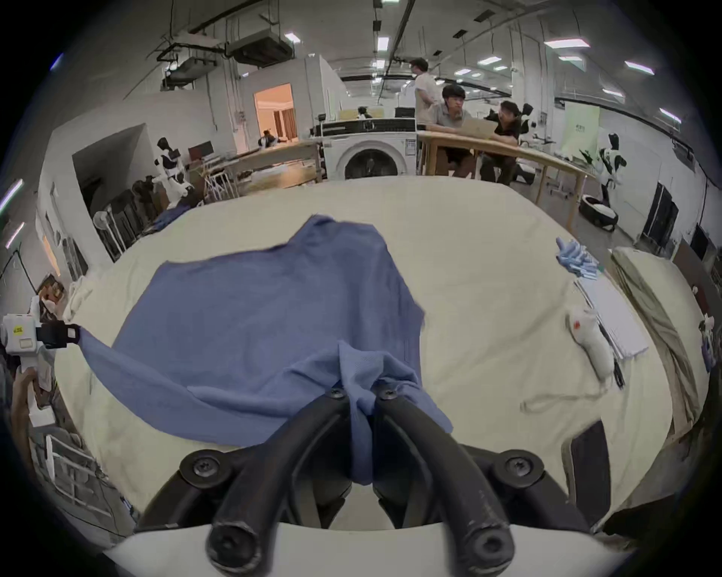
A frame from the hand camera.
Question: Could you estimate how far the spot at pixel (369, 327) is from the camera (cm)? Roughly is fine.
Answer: 26 cm

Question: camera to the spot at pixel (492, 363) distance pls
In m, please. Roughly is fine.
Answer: 0.22 m

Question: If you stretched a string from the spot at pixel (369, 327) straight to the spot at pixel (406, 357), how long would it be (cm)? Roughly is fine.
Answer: 6 cm

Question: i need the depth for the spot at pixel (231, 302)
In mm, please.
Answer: 327 mm

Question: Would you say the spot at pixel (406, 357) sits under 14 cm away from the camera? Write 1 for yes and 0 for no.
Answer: 0

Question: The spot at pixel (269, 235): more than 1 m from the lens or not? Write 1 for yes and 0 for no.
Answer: 0

